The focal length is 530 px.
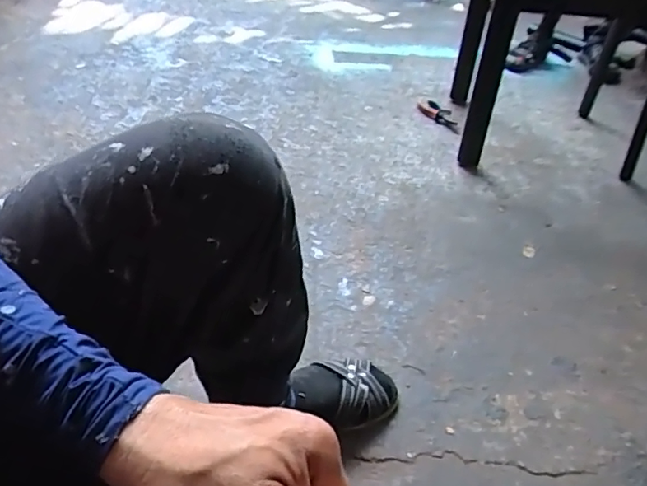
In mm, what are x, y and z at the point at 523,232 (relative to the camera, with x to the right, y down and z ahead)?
(408, -21, 1075)

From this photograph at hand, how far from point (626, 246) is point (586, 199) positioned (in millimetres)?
152

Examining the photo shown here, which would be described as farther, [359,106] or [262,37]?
[262,37]

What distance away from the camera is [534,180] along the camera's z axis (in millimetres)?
1216

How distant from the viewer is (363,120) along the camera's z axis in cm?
140.0

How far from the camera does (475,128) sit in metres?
1.281

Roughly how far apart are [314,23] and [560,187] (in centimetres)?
127.5

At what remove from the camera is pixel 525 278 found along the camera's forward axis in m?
0.968

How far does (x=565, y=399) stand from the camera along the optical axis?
2.552 ft

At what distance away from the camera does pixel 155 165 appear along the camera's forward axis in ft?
1.073

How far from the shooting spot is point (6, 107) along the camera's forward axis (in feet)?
4.492

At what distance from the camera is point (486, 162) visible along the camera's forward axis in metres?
1.276

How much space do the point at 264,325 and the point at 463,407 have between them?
0.428 meters

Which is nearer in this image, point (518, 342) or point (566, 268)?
point (518, 342)

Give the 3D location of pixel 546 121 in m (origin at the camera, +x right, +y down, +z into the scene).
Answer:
(0.625, -0.339, 1.472)

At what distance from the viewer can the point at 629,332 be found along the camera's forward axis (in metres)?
0.880

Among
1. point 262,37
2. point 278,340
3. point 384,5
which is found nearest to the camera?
point 278,340

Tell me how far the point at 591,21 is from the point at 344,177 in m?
1.240

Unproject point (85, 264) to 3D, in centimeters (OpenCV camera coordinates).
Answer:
(-14.5, 1.3, 32.0)

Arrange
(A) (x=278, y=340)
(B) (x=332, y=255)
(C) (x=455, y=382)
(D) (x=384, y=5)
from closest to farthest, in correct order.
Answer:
(A) (x=278, y=340) < (C) (x=455, y=382) < (B) (x=332, y=255) < (D) (x=384, y=5)

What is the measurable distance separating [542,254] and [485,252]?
11.7 cm

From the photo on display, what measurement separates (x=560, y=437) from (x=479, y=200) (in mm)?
551
